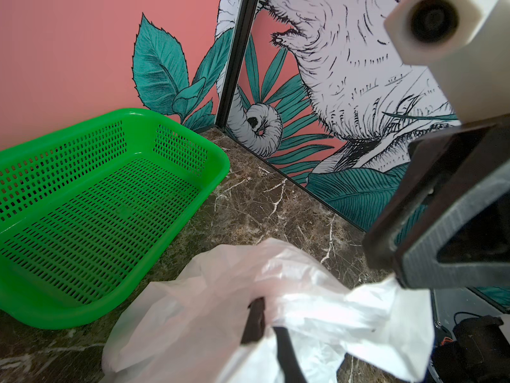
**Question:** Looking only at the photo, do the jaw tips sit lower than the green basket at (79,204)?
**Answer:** Yes.

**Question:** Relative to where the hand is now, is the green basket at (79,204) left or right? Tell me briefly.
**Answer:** Confirmed: left.

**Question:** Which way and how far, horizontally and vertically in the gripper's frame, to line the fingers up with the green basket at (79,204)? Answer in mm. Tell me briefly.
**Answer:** You'd move 330 millimetres left and 115 millimetres down.

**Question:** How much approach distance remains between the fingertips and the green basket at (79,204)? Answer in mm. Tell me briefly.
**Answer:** Looks like 270 millimetres.

